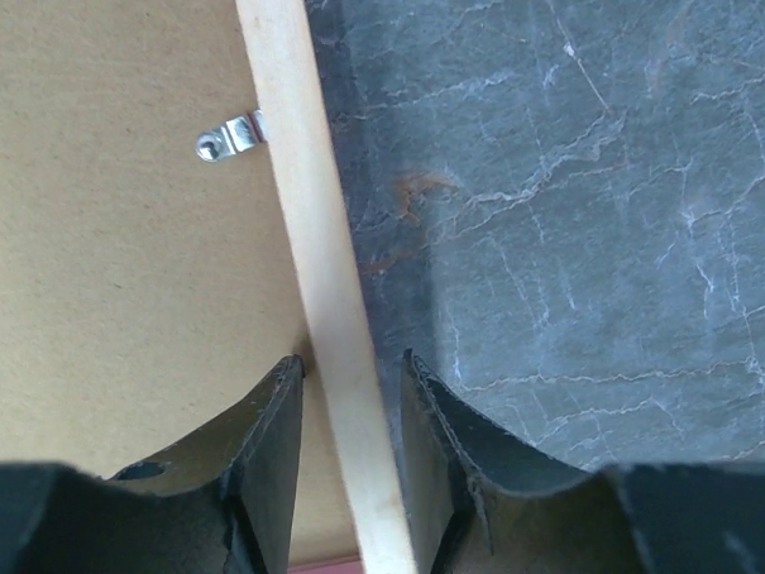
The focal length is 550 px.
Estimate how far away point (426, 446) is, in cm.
9.7
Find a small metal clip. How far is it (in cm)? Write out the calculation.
Location: (239, 133)
Edges: (196, 152), (263, 124)
Apparent size = sqrt((263 - 196)**2 + (152 - 124)**2) = 73 px
Real size ~ 2.0 cm
Depth = focal length * real size / apparent size = 550 * 2.0 / 73 = 15.1 cm
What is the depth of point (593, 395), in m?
0.17
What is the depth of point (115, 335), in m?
0.16
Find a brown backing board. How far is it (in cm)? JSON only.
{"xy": [63, 302], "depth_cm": 15.4}
